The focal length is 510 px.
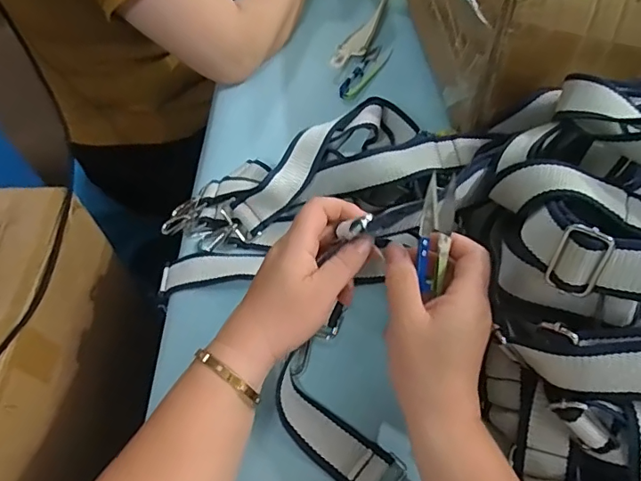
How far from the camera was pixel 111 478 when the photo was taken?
31.6cm

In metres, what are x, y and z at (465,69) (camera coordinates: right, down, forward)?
(0.140, -0.166, 0.492)

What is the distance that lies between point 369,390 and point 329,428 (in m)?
0.05

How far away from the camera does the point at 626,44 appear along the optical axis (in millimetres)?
427

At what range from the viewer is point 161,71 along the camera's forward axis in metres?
0.72

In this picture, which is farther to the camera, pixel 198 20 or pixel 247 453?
pixel 198 20

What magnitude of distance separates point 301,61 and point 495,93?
0.30m

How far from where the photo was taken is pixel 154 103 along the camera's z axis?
739 mm

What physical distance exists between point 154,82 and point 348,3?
1.011 ft

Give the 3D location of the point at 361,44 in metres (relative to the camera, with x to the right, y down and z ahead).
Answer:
(0.053, -0.258, 0.667)

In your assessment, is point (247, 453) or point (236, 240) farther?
point (236, 240)

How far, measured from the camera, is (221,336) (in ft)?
1.12

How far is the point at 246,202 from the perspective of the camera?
485mm

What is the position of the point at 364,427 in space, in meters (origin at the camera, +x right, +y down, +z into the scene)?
(0.034, 0.144, 0.393)

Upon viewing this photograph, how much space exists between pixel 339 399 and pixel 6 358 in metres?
0.33

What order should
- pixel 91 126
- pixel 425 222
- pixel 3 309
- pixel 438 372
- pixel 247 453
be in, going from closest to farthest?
pixel 438 372 < pixel 425 222 < pixel 247 453 < pixel 3 309 < pixel 91 126

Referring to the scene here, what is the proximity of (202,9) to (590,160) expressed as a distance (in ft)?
1.32

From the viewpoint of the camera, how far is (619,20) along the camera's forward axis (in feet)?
1.35

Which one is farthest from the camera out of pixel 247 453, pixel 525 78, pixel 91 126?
pixel 91 126

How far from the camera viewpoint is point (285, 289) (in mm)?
330

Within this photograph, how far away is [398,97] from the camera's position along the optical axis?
63.6 centimetres

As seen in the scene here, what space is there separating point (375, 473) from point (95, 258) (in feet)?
1.47

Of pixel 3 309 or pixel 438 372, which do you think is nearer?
pixel 438 372
